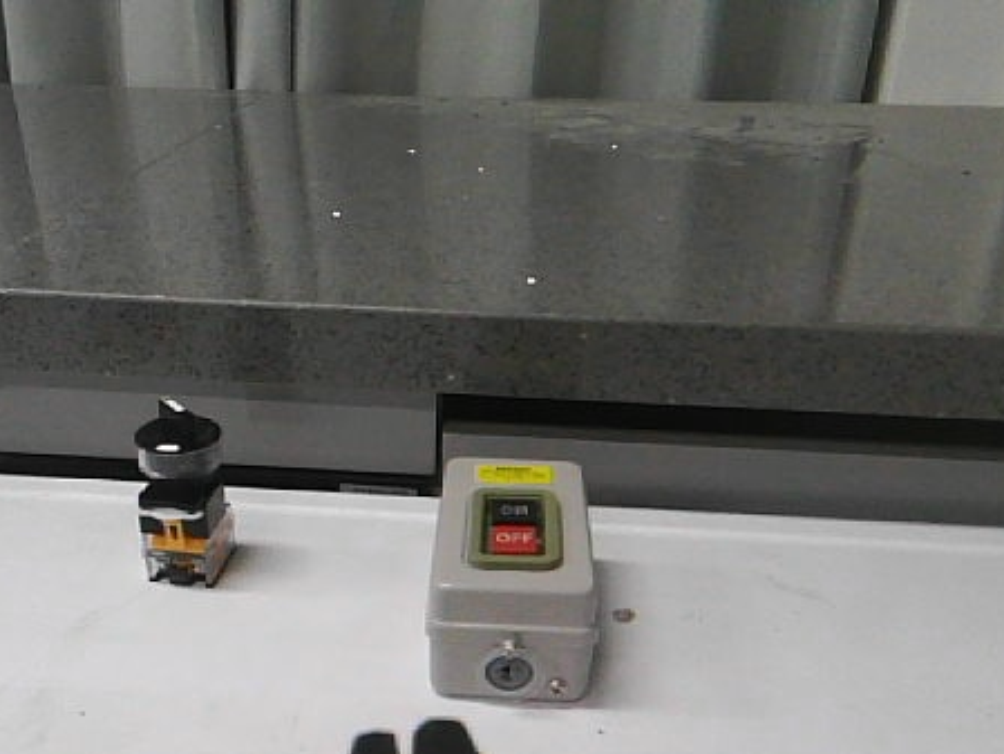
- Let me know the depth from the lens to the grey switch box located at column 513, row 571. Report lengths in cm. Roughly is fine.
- 38 cm
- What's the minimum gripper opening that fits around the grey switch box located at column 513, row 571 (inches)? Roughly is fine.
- 2 in
